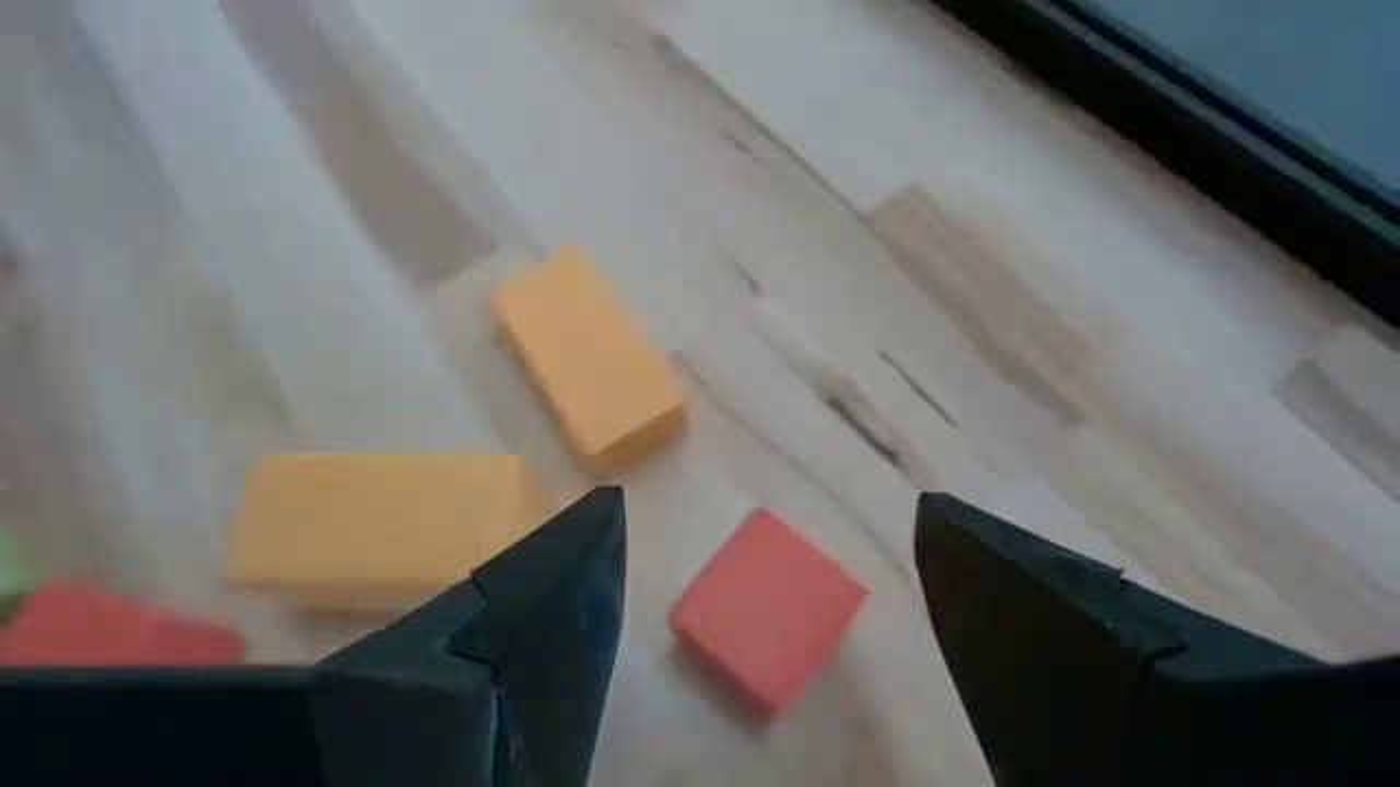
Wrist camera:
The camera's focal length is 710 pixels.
| width (the orange block @ (596, 363)) | 3.1 cm |
| far object the red cube @ (771, 600) vs the orange block @ (596, 363) | the orange block |
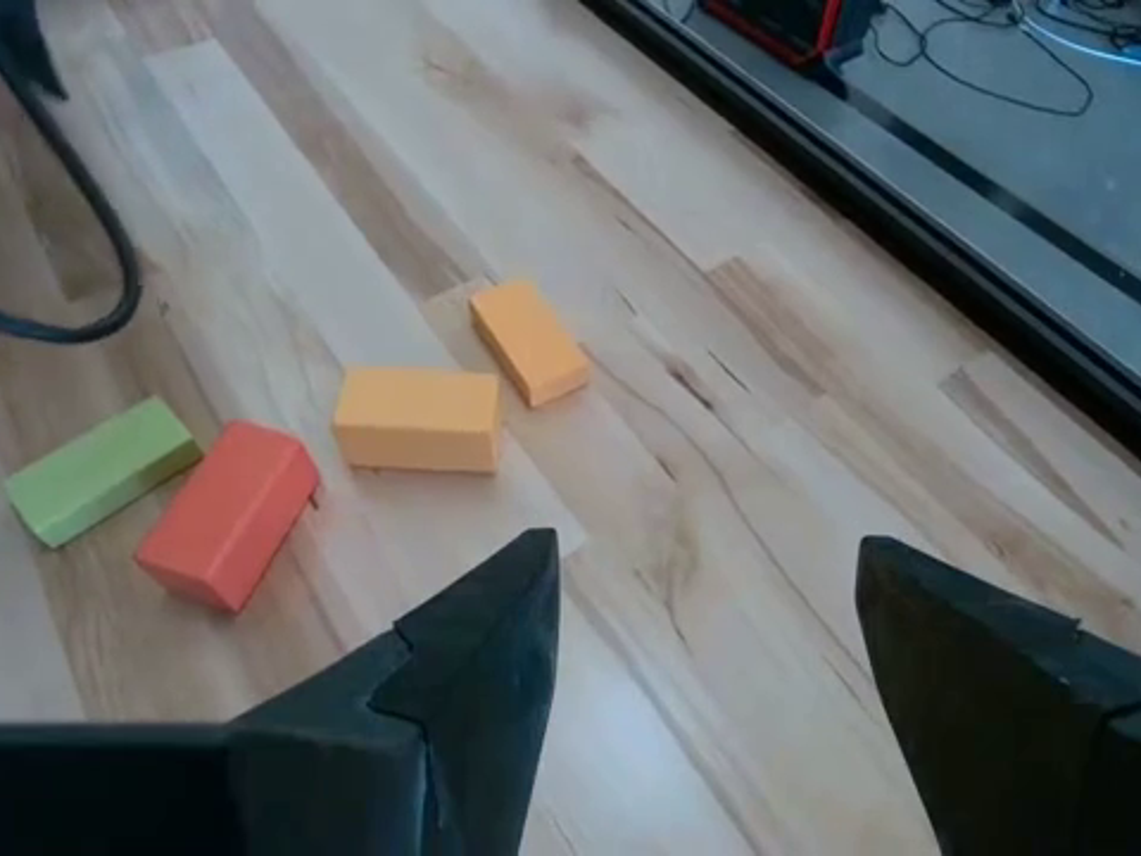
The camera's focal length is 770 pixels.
| width (the green block @ (139, 448)) | 3.2 cm |
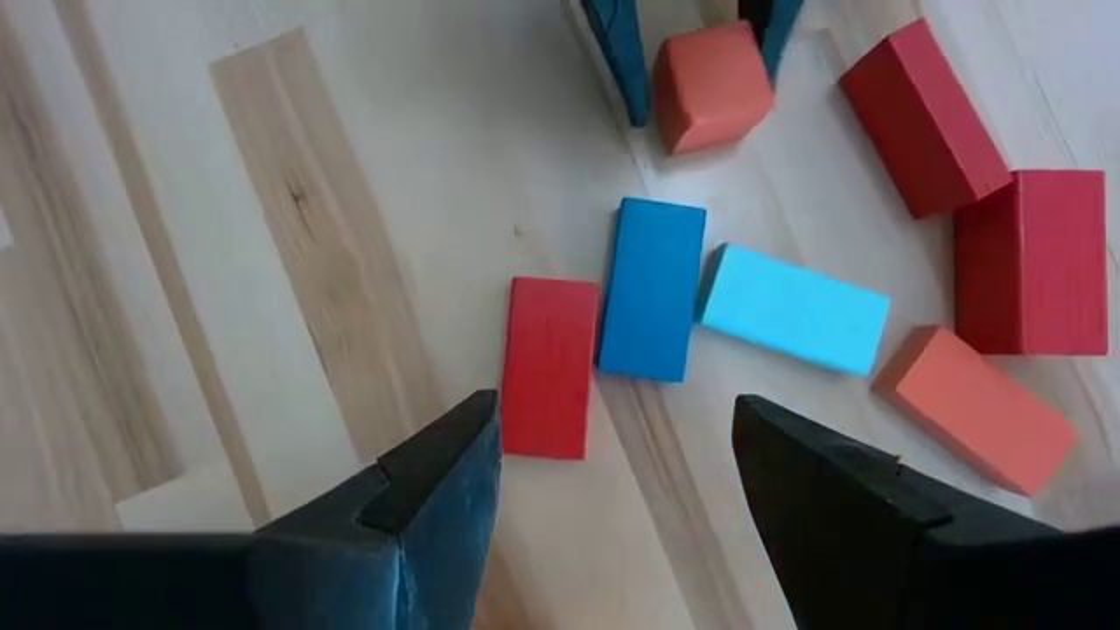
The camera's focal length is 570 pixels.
| width (the light blue block @ (795, 312)) | 2.9 cm |
